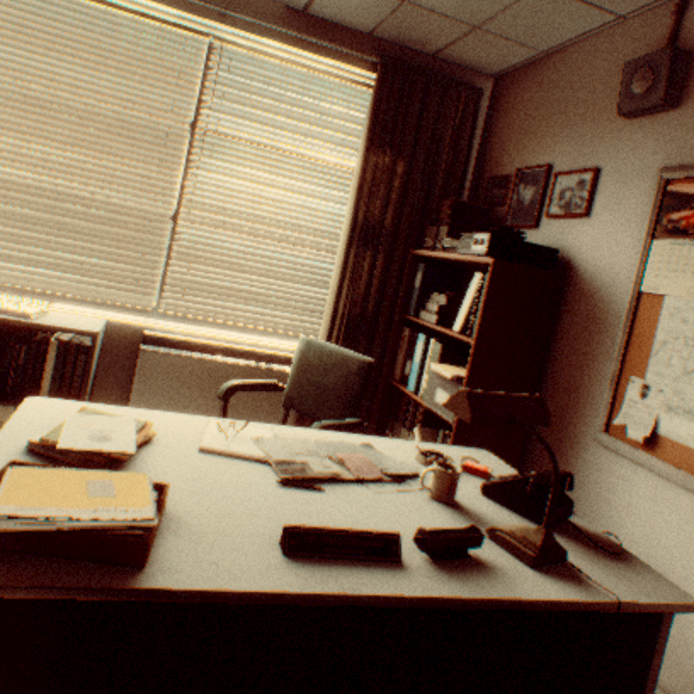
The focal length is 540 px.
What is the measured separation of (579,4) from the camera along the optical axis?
300 cm

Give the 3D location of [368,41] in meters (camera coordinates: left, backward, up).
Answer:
(-0.16, -3.96, 2.36)

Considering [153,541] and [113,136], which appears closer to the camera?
[153,541]

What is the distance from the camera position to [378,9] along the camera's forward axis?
11.5 ft

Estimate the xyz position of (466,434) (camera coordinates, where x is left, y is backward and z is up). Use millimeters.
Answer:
(-689, -3301, -490)

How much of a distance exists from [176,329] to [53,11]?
2.36 m

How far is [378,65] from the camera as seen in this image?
158 inches

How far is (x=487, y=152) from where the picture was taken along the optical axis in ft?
14.1

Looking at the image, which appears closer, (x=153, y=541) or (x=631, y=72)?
(x=153, y=541)

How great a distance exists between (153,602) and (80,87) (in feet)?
11.7

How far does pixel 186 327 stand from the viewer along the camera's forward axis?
4086 millimetres

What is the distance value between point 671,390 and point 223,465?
6.66ft

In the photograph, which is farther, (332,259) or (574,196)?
(332,259)

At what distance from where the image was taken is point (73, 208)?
12.2 ft

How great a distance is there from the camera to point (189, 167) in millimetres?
3931

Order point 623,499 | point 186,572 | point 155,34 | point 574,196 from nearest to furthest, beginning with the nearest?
point 186,572, point 623,499, point 574,196, point 155,34

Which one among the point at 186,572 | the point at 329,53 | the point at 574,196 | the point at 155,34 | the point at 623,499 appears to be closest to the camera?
the point at 186,572

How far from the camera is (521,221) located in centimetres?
376

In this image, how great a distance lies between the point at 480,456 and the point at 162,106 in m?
3.19

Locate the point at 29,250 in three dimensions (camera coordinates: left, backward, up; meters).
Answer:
(2.25, -3.69, 0.69)

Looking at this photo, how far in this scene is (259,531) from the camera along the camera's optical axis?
162cm

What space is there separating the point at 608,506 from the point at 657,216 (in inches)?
57.6

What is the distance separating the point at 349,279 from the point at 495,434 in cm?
151
